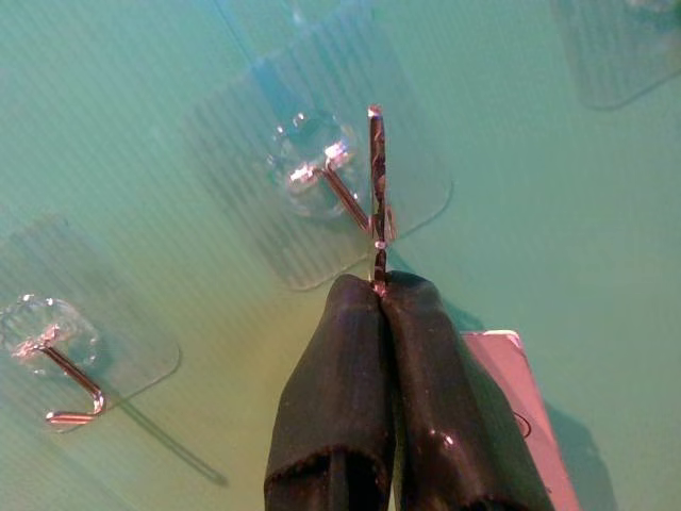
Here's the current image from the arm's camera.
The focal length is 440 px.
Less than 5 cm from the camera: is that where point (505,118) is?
nope
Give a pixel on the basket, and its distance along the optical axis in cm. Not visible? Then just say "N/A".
N/A
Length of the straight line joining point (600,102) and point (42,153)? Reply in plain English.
Just about 13.7 cm.
